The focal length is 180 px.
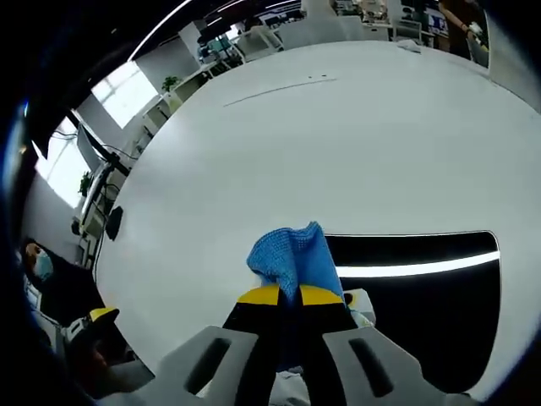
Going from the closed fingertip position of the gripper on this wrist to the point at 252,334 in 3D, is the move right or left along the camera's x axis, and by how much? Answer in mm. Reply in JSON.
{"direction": "left", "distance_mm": 23}

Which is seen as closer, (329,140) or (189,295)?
(189,295)

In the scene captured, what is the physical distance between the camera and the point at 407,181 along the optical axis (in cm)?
14.1

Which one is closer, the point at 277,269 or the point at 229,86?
the point at 277,269

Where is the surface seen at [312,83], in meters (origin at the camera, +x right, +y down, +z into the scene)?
(0.066, -0.257, 0.305)

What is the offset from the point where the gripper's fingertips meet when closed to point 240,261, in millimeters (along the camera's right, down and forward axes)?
(-50, -2, 34)

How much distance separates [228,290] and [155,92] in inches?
225.42

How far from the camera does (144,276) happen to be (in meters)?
0.199

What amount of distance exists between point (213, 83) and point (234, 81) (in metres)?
0.267

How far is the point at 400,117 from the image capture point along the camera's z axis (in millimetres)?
182

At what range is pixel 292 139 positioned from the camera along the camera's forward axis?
22.2 centimetres

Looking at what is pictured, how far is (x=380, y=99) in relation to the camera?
213 millimetres

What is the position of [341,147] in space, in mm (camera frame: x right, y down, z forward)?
(70, -67, 188)

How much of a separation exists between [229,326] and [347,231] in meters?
0.116

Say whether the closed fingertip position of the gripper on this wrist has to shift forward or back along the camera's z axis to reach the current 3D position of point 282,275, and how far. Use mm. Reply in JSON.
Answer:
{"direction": "back", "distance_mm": 23}

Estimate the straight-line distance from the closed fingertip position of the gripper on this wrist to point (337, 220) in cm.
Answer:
6.1

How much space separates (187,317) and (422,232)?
0.810ft

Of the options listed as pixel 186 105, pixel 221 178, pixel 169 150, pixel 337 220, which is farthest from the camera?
pixel 186 105

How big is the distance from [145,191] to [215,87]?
54.1 centimetres

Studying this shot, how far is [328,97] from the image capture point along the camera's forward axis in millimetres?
254

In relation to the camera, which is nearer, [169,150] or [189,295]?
[189,295]

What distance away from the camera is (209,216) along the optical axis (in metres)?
0.204

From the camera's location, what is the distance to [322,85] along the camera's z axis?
11.33 inches

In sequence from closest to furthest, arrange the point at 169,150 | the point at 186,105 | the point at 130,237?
the point at 130,237 < the point at 169,150 < the point at 186,105

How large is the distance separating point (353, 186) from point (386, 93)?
21.3 centimetres

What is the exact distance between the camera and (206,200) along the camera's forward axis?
221 mm

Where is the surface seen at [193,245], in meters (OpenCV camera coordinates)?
(-0.104, 0.048, 0.191)
